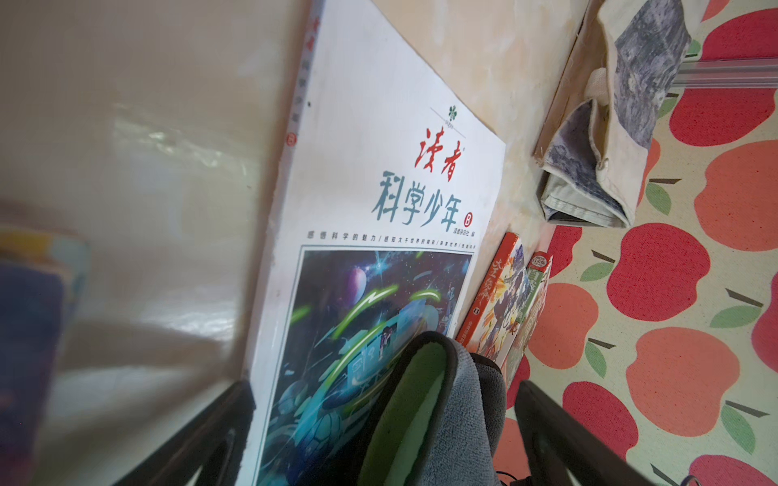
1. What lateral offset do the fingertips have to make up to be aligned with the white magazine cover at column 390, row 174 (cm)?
right: 0.3 cm
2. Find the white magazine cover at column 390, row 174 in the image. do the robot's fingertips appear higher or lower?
lower
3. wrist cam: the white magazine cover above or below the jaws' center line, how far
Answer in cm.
up: 5.4 cm
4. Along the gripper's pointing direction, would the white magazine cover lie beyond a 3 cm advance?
yes
